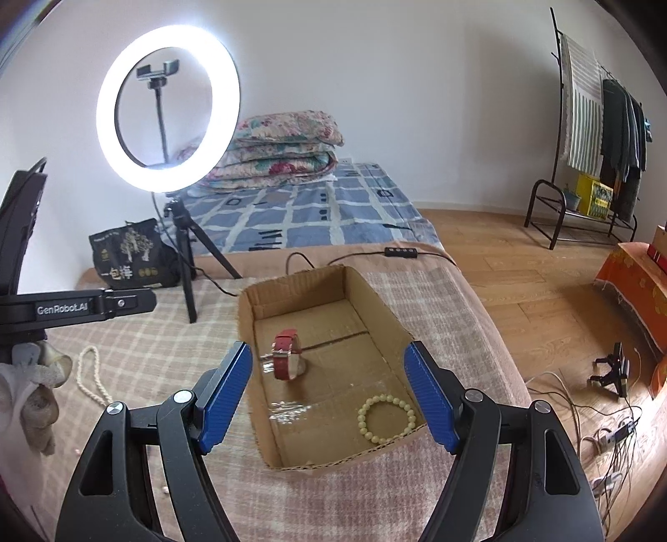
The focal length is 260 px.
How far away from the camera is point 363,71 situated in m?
1.10

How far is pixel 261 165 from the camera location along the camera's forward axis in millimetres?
1004

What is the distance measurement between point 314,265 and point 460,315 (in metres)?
0.28

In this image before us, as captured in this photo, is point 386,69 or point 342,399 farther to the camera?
point 386,69

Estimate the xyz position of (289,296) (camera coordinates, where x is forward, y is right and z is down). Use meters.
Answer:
(0.381, -0.058, 0.029)

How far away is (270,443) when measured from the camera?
0.20m

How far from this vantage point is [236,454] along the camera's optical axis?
0.21m

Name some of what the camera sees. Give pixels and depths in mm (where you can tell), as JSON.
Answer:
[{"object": "black tripod", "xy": [185, 259], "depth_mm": 373}, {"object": "open cardboard box", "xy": [249, 308], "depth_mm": 364}, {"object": "red-strapped watch", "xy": [286, 355], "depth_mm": 261}, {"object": "white pearl necklace", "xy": [94, 375]}, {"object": "pale bead bracelet", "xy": [385, 419]}]

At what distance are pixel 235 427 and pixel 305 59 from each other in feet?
5.35

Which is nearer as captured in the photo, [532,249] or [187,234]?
[187,234]

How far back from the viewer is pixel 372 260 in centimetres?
50.0

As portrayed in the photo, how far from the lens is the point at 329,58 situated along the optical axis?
1.06 m

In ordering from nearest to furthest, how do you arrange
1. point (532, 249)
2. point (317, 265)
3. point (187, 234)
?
point (187, 234)
point (317, 265)
point (532, 249)

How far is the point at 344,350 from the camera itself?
32.4 centimetres

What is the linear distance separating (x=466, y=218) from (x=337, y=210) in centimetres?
114.9

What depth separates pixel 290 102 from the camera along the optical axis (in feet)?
4.02

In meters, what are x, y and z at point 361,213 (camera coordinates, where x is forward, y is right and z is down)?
(0.759, 0.100, -0.194)

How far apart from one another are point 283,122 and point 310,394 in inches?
38.97
